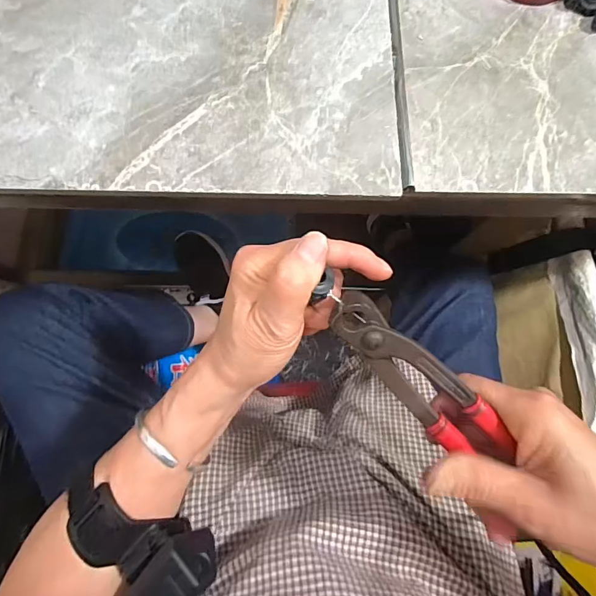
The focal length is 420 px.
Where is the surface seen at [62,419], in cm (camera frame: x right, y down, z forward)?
(-24.2, 11.7, 44.7)

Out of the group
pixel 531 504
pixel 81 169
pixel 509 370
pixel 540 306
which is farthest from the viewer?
pixel 509 370

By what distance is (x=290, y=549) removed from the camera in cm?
38.0

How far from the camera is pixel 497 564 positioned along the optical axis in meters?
0.42

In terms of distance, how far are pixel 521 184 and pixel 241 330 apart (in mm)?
246

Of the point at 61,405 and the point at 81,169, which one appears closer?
the point at 81,169

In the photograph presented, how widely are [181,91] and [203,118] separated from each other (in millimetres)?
32

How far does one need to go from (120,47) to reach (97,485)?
0.33 m

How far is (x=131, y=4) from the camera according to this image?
1.043ft

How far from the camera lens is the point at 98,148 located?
0.30 m

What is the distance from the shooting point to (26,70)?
308mm

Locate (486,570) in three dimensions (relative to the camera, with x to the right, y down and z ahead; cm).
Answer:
(16.6, 23.3, 41.7)

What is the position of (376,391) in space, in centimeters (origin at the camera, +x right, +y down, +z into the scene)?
(9.4, 10.5, 52.9)

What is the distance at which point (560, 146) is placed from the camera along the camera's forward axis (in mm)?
323

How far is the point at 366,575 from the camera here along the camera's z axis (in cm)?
37.8

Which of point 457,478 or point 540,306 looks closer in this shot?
point 457,478

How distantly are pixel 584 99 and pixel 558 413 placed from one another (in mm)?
266

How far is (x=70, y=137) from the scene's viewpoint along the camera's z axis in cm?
30.4

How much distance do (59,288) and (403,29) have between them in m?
0.48

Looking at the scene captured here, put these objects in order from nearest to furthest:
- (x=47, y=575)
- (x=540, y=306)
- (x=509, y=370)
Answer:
(x=47, y=575) → (x=540, y=306) → (x=509, y=370)

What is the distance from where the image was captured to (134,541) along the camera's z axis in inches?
11.18

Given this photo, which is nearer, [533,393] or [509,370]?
[533,393]

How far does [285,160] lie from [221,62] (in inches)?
4.09
